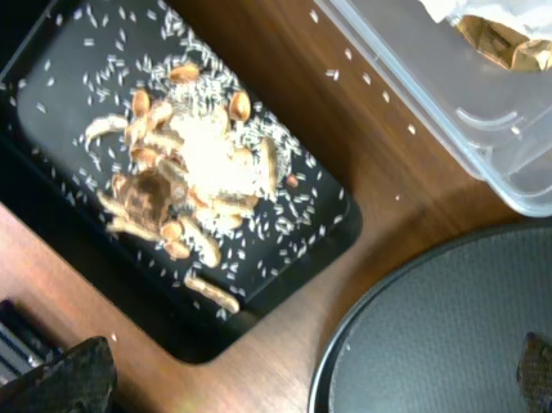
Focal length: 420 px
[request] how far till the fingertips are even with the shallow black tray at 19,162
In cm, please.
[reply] 23.5 centimeters
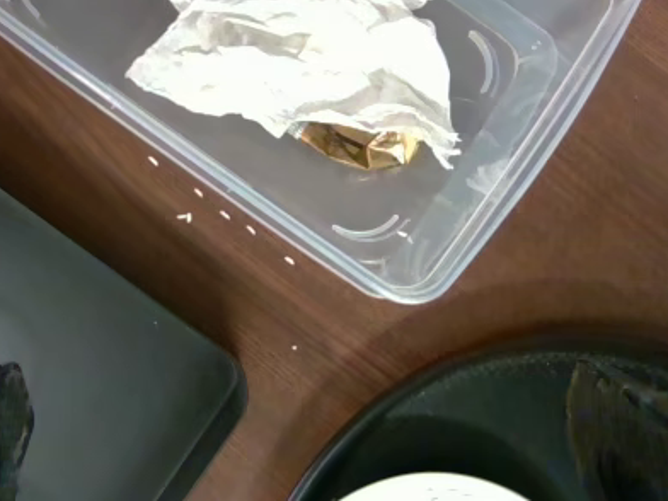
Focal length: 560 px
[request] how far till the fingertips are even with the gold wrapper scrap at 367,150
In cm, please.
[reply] 20.9 centimeters
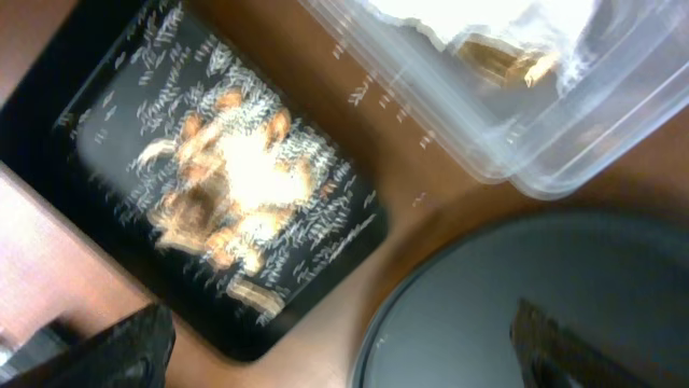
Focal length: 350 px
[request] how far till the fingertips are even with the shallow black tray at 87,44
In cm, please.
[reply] 22.5 centimeters
